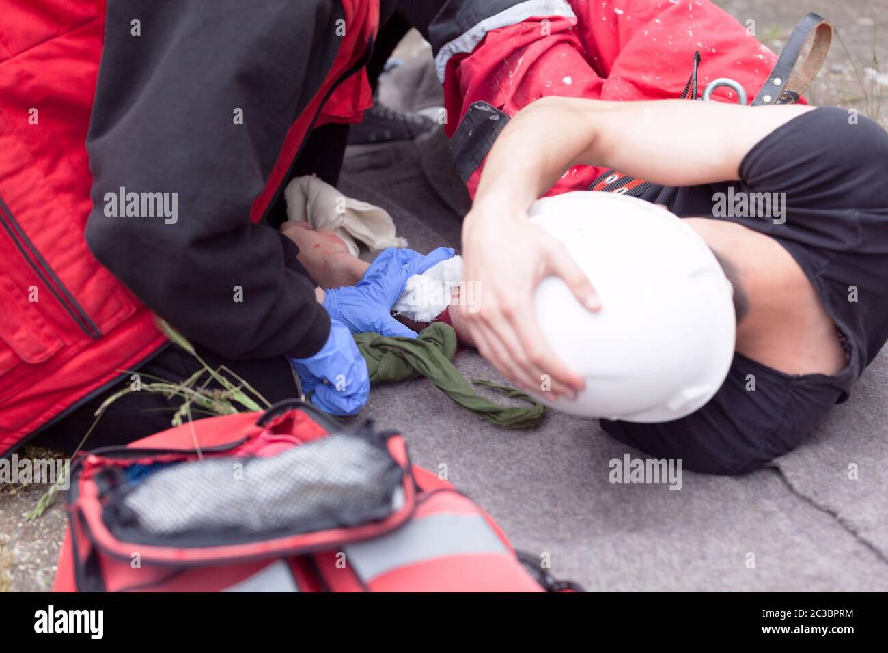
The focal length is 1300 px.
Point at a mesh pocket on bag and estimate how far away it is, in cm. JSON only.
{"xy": [263, 494], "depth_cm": 97.1}
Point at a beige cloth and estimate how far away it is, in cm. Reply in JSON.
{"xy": [340, 215], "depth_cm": 153.9}
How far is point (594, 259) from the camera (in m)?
1.00
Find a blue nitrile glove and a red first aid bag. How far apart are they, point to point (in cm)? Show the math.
Blue nitrile glove: at (380, 292), depth ≈ 141.5 cm
Red first aid bag: at (278, 514), depth ≈ 96.1 cm
Gap across the image ≈ 18.5 cm
Depth gap = 141.5 − 96.1 = 45.4 cm
Straight-line distance = √(gap across the image² + depth gap²) = √(18.5² + 45.4²) = 49.0 cm
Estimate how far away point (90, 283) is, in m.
1.16
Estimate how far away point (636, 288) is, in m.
1.00
